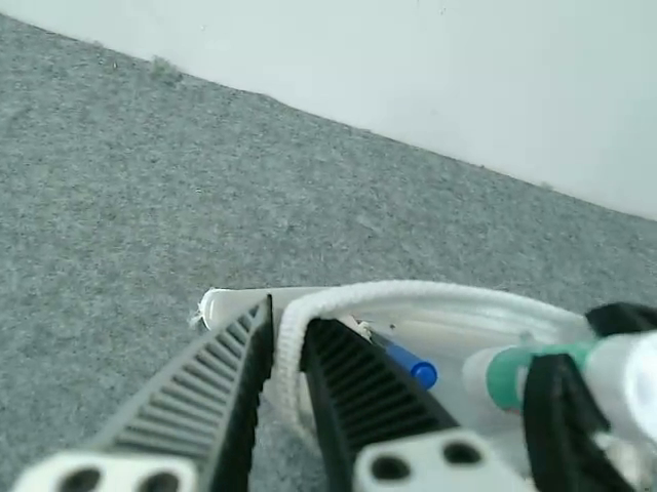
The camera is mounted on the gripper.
Find the depth of the point at <282, 443>.
Answer:
25.4 cm
What's the camera's distance to the point at <231, 158>?
Answer:
36.9 cm
What's the camera's distance to the point at <302, 64>?
Answer:
39.3 cm
depth of the point at <111, 297>
Answer:
28.3 cm
Tell me which of the point at <52, 119> and the point at <190, 68> sits nearer to the lens.
Answer:
the point at <52, 119>
How far into the scene is the point at <243, 257>, counting from the camera?
Answer:
31.8 cm
Distance, the point at <243, 257> to the point at <302, 64>?
Answer:
18.3 cm
